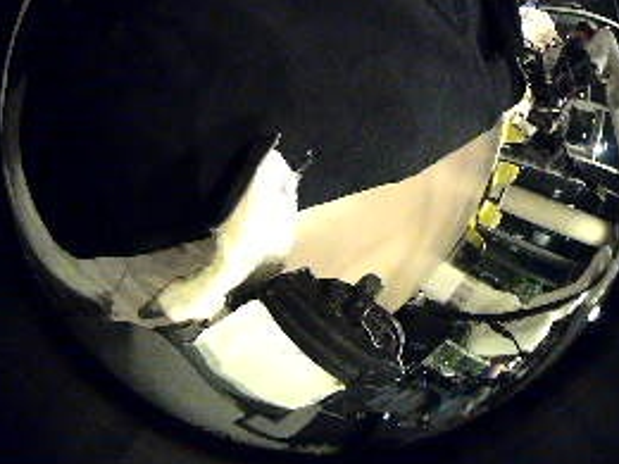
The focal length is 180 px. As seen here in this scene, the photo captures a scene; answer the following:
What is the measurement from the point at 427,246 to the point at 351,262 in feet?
0.48

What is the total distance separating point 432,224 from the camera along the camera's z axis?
195 millimetres

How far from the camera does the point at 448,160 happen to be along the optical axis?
0.459 feet

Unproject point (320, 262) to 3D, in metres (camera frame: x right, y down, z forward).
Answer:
(0.006, 0.020, 0.123)

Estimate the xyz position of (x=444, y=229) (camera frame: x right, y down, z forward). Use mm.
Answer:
(190, 18, 238)

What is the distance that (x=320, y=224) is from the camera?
0.331 feet

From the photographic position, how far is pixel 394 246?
0.17m

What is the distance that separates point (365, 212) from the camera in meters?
0.11

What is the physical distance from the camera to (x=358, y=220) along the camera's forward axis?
11.4cm

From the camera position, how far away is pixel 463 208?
0.831ft

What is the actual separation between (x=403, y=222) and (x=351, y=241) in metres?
0.06

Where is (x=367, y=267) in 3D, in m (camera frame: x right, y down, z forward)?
(0.047, 0.033, 0.161)

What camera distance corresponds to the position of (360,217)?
0.11 m

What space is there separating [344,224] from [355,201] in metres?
0.02

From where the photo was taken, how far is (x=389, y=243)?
15.6cm
